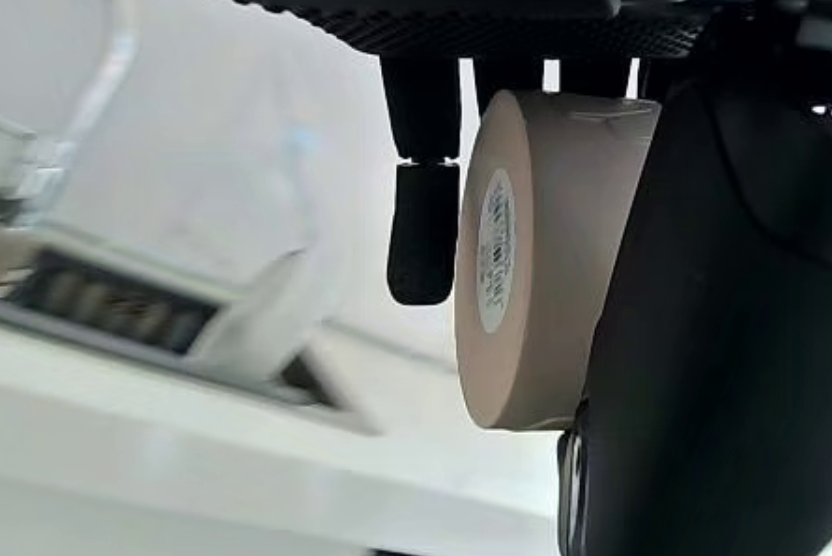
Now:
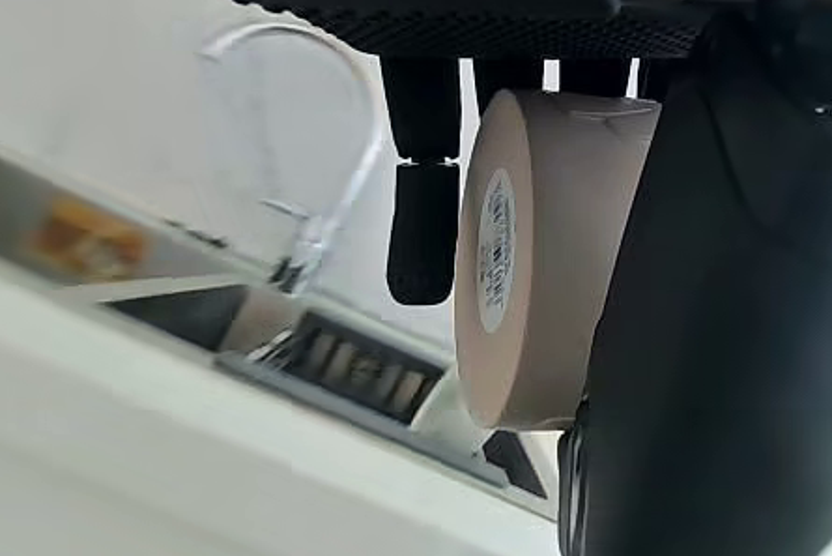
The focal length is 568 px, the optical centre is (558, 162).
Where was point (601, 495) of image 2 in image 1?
on the gripper
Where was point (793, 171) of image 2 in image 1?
on the gripper
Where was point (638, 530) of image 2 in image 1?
on the gripper
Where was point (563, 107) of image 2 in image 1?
on the gripper
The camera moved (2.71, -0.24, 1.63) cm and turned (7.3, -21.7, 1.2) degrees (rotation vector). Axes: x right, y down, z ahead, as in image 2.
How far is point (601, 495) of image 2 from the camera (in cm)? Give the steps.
Same point in image 1: it moves with the camera, so can't triangulate
Depth by eye ~ 8.1 cm
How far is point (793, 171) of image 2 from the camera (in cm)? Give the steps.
Same point in image 1: it moves with the camera, so can't triangulate
Depth by eye ~ 5.8 cm
